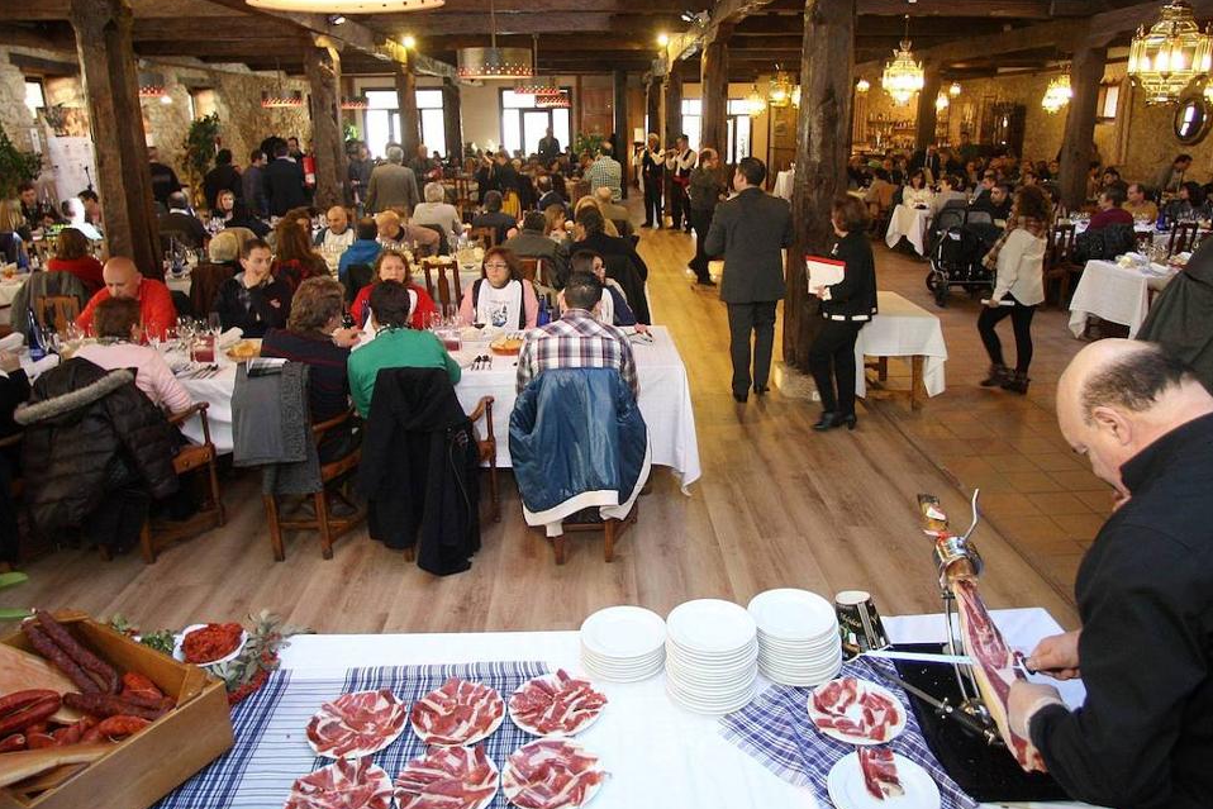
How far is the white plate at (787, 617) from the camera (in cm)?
181.8
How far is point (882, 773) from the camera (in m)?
1.47
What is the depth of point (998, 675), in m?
1.43
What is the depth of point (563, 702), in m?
1.65
